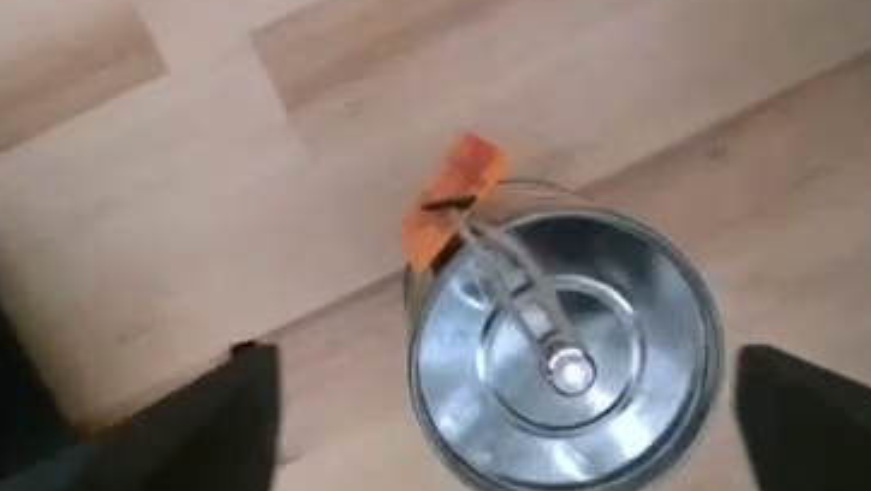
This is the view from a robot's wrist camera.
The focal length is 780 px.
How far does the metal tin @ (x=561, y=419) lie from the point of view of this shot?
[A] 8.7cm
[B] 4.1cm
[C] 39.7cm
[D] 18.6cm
D
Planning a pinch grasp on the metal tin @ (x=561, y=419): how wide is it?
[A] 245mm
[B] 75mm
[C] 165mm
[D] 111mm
B
